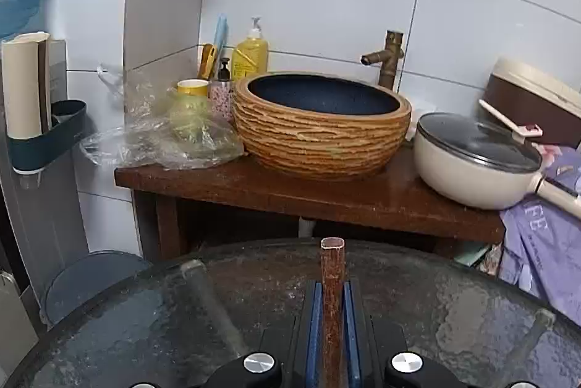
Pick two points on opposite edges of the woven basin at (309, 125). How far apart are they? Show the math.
True size ~ 33.8 cm
Opposite edges: (233, 112), (402, 140)
Apparent size = sqrt((402 - 233)**2 + (140 - 112)**2) = 171 px
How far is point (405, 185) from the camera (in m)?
0.783
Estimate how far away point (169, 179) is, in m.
0.680
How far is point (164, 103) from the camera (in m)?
0.713
